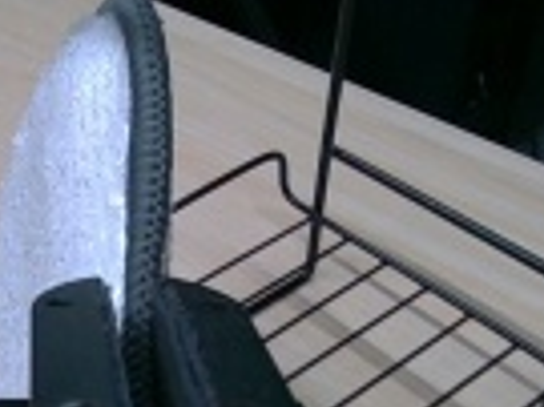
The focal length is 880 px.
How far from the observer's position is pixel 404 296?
0.369 metres

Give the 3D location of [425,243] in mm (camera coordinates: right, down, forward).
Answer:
(61, 18, 395)

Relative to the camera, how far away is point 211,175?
1.403 ft

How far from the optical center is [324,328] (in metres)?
0.351

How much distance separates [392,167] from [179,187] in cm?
9.9

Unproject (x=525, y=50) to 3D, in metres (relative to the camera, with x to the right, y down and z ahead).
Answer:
(0.350, -0.217, 1.424)

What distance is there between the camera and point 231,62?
509 mm

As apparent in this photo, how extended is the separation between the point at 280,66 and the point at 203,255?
16.2cm

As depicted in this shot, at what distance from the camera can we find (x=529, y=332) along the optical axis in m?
0.358

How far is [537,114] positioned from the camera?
1.569m

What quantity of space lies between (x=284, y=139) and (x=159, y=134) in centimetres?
33.2

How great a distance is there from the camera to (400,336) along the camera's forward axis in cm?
35.1

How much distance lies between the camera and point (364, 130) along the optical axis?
458mm

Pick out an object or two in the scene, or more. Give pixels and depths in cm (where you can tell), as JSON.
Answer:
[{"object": "plate", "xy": [66, 195]}, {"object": "rack", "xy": [320, 332], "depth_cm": 35.0}]
